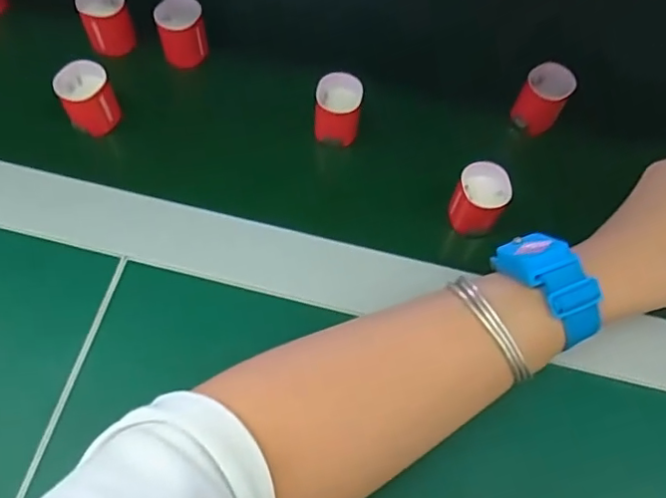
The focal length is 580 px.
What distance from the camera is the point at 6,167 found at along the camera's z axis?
35.3cm

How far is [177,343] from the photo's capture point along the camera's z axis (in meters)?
0.316

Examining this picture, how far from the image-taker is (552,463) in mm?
298

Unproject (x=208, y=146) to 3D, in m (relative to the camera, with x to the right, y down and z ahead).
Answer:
(-0.105, -0.086, 0.493)

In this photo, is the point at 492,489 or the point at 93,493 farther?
the point at 492,489

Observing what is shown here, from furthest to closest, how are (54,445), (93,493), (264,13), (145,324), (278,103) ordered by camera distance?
(264,13)
(278,103)
(145,324)
(54,445)
(93,493)

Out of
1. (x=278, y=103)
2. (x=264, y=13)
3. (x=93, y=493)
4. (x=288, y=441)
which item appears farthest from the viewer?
(x=264, y=13)

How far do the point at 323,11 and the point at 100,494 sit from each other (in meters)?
0.574

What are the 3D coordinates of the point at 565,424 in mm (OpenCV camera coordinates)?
(122, 92, 304)

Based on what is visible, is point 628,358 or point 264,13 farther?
point 264,13

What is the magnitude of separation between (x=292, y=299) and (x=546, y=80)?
21.8 cm

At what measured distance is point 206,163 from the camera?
496 mm

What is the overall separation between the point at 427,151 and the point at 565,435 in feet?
0.663

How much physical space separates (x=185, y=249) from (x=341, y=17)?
0.411 m

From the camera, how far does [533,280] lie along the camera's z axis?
0.268m

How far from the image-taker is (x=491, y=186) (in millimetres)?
337

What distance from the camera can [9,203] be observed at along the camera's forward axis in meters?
0.339

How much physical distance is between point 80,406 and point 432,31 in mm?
509

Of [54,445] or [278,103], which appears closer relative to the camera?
[54,445]

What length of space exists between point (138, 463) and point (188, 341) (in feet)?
0.409

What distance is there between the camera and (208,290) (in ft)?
1.063

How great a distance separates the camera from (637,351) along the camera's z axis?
31.7cm

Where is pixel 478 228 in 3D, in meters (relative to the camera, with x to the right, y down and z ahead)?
(0.087, -0.012, 0.349)
